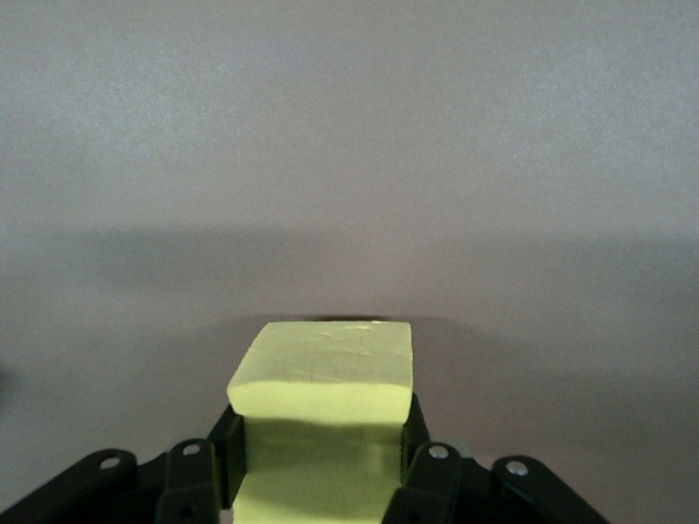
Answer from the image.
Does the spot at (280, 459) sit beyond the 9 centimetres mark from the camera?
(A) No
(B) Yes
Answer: (B)
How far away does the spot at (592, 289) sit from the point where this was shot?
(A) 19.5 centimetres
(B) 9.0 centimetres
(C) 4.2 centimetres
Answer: (A)
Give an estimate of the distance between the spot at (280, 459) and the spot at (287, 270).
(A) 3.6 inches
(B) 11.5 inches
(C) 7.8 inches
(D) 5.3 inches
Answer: (A)
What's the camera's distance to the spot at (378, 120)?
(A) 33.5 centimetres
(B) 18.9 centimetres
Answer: (B)
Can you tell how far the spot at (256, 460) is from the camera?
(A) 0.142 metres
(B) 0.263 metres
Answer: (A)
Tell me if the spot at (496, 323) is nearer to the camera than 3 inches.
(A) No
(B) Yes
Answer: (A)
